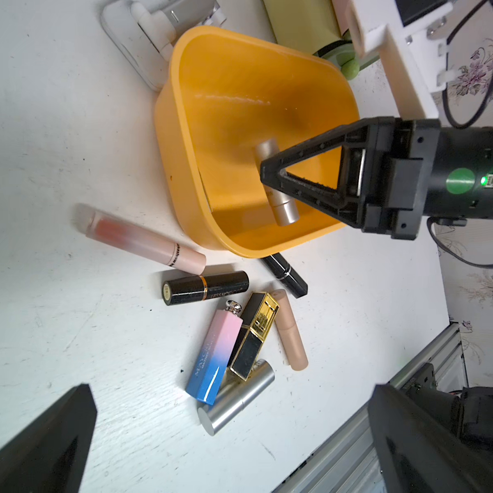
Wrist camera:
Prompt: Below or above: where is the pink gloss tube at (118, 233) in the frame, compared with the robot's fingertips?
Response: Above.

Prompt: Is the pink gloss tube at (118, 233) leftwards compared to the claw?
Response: Yes.

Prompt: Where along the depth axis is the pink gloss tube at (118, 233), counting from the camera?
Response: 19.6 cm.

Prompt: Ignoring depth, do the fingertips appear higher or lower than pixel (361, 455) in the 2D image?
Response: Higher.

